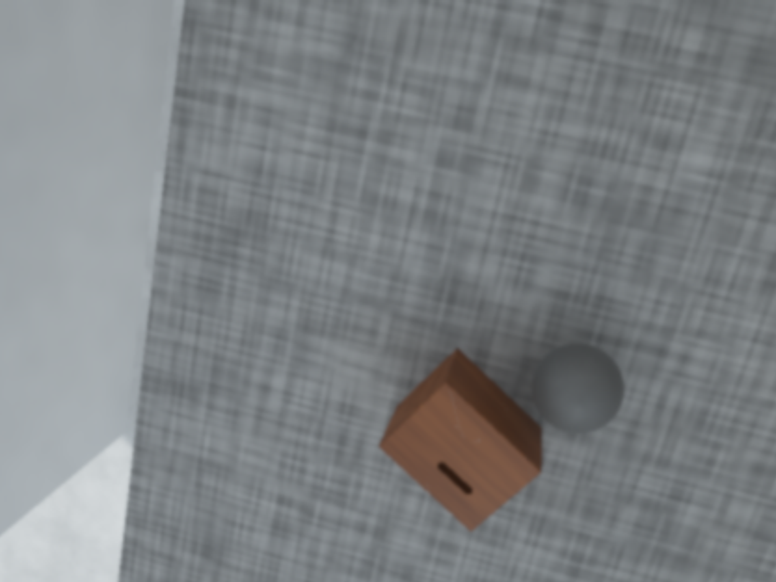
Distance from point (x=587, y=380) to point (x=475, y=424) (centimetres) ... 5.4
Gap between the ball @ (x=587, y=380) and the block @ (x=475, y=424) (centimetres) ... 1.1
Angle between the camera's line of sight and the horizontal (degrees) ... 73
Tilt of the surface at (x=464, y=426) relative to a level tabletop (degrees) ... 0
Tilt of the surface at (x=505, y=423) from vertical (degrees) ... 1
